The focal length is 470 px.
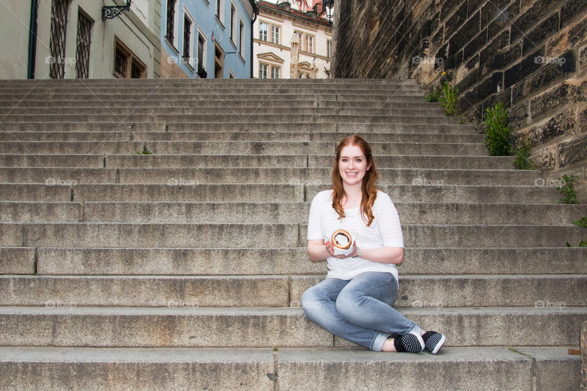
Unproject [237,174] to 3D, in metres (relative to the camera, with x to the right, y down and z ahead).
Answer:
(-0.53, -0.20, 4.43)

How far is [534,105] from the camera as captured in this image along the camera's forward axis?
15.1ft

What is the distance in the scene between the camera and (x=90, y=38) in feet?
37.1

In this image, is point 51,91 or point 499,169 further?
point 51,91

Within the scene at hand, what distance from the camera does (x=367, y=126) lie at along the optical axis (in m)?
5.69

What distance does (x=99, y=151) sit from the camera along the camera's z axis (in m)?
5.05

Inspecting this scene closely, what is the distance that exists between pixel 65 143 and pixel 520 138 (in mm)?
4785

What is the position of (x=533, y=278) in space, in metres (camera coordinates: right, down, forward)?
(1.52, 0.53, 2.99)

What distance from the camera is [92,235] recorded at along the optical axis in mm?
3494

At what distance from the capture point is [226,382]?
2.34m

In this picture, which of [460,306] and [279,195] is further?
[279,195]

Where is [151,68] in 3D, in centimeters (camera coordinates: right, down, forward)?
(-433, -388, 1444)

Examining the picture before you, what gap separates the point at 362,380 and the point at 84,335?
155cm

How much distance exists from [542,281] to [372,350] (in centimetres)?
128

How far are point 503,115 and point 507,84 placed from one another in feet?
1.13

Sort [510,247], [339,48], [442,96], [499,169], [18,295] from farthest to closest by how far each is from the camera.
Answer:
[339,48]
[442,96]
[499,169]
[510,247]
[18,295]

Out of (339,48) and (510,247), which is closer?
(510,247)

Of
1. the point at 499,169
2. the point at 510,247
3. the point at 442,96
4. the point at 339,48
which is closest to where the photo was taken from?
the point at 510,247

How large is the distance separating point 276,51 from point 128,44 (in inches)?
917

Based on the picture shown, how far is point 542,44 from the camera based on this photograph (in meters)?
4.50

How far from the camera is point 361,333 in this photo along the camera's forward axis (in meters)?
2.46

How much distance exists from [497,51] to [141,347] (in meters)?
4.92

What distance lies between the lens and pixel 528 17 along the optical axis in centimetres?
475
